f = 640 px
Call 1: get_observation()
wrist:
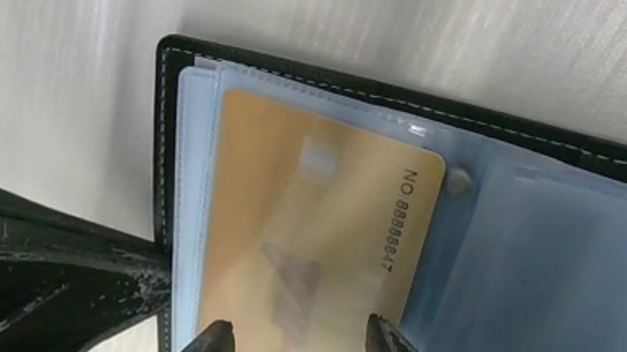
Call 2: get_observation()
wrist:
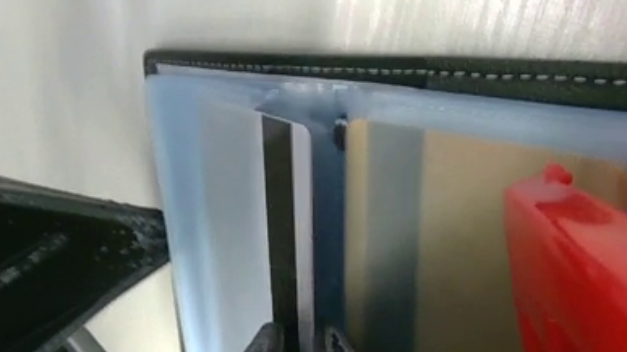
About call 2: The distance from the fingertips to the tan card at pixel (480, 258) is 2 in.
